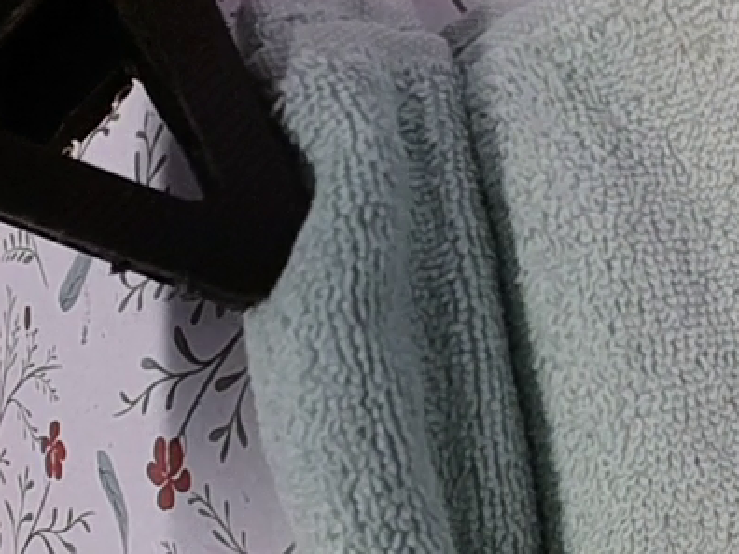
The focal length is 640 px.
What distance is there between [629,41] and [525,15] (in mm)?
21

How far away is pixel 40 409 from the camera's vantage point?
193 millimetres

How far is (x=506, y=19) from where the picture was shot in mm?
106

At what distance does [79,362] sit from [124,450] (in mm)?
35

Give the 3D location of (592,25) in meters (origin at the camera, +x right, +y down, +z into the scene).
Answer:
(0.034, -0.040, 0.090)

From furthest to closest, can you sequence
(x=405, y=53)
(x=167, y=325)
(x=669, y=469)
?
(x=167, y=325), (x=405, y=53), (x=669, y=469)

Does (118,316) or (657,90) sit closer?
(657,90)

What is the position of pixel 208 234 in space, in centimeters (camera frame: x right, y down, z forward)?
(-2.2, -0.6, 8.5)

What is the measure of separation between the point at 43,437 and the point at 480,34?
7.05 inches

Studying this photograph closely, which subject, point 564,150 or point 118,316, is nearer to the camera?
point 564,150

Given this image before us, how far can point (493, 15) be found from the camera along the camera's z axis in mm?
111

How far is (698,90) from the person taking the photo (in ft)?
0.265

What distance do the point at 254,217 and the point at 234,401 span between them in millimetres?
65

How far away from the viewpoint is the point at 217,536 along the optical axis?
0.453 ft

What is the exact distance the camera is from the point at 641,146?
8.6 cm

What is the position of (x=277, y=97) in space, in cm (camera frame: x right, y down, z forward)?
(-1.4, -2.7, 9.4)

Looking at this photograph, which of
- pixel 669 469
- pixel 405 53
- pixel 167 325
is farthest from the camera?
pixel 167 325

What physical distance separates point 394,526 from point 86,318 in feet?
0.458

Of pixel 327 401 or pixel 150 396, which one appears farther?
pixel 150 396

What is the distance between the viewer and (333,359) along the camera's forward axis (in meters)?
0.079

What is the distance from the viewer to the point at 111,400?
0.168 meters

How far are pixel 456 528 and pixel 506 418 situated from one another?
17 millimetres

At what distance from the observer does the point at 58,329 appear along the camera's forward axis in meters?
0.189
